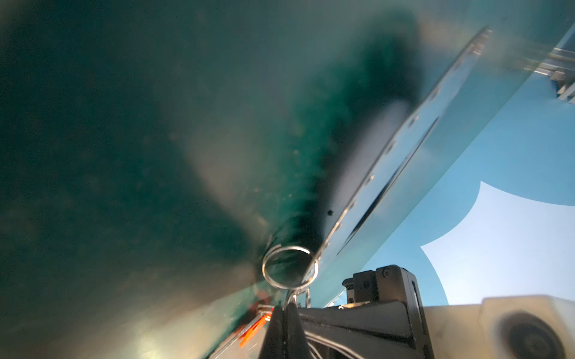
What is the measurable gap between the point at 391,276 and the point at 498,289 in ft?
1.837

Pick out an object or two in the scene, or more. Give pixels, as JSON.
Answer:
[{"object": "small wire ring", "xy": [289, 267]}]

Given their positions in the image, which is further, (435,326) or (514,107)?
(514,107)

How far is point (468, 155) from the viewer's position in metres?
0.491

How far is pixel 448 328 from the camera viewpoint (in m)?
0.126

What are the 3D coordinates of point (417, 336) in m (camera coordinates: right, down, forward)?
(0.088, 0.084, 0.131)

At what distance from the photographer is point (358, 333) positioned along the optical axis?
0.408 ft

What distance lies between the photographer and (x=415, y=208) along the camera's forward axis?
55.0 centimetres

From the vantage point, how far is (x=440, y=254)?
0.541 m

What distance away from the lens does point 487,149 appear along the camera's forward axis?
1.570 ft

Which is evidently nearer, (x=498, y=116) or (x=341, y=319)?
(x=341, y=319)

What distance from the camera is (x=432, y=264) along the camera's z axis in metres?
0.550

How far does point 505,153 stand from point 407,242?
0.955 ft

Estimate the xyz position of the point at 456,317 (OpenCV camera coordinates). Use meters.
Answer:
(0.107, 0.068, 0.123)

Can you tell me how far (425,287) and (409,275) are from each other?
1.750ft

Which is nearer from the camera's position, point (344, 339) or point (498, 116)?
point (344, 339)

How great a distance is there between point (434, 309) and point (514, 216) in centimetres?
54.0

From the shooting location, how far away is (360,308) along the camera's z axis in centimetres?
13.6
